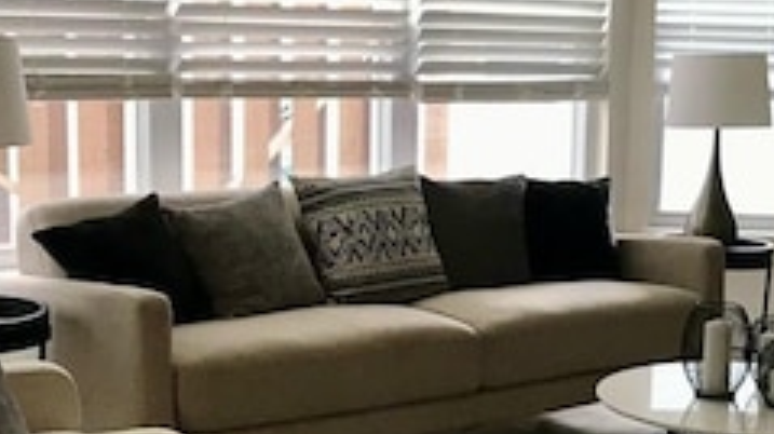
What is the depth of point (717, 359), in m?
4.352
